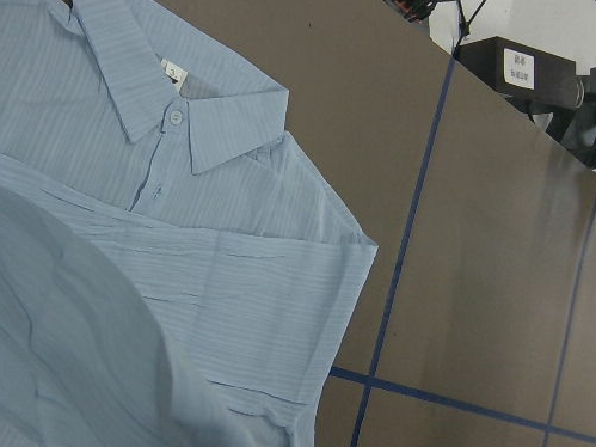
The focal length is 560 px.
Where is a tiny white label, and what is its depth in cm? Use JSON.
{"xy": [517, 63], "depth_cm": 81.5}
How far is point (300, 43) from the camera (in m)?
0.550
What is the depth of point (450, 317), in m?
0.687
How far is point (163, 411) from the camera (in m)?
0.200
